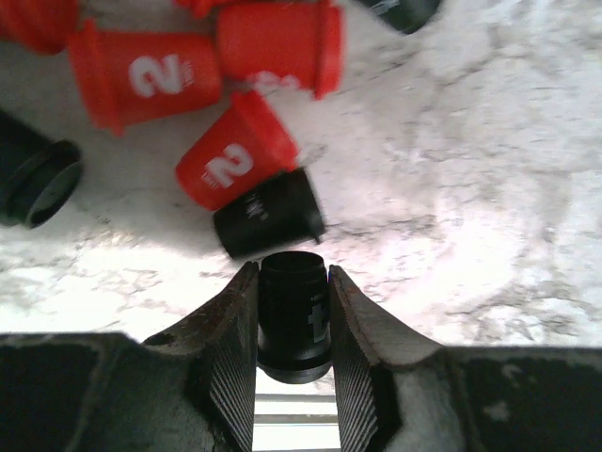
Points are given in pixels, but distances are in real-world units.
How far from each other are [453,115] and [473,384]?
0.552 ft

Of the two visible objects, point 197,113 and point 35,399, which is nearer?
point 35,399

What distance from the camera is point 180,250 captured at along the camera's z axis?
0.168 m

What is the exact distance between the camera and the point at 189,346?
0.070 meters

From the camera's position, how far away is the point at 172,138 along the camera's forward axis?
0.151 meters

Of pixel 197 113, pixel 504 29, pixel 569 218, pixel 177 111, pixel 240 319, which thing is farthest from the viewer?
pixel 569 218

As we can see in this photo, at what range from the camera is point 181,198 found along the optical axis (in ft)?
0.525

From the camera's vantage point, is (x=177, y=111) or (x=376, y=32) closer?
(x=177, y=111)

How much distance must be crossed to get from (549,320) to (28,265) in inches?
12.23

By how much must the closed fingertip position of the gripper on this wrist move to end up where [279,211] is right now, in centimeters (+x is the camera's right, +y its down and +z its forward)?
(-0.2, -2.4, -0.8)

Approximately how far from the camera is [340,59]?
12.5 cm

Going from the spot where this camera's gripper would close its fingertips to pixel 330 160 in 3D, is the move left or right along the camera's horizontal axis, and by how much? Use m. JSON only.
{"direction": "right", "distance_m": 0.020}

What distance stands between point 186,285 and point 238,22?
115 millimetres

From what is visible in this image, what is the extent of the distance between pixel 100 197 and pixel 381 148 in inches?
5.00

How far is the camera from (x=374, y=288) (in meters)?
0.205

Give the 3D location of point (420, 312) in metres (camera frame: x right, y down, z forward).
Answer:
(0.072, 0.051, 0.221)

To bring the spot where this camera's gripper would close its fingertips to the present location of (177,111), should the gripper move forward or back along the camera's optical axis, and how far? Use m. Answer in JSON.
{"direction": "back", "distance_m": 0.021}

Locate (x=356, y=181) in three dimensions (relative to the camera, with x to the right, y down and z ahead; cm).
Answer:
(2.7, -2.2, 18.0)

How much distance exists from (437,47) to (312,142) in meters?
0.072

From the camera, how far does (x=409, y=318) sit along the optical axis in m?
0.220

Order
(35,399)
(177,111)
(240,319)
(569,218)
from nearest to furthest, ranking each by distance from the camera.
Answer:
(35,399) < (240,319) < (177,111) < (569,218)

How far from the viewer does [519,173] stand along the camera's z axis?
204mm

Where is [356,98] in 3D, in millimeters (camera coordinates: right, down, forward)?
(25, -58, 165)

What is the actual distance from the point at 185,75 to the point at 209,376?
9.6cm

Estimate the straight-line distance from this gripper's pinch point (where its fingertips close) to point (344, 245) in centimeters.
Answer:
5.1

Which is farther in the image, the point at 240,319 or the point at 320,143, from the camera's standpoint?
the point at 320,143

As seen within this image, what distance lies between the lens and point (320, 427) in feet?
0.763
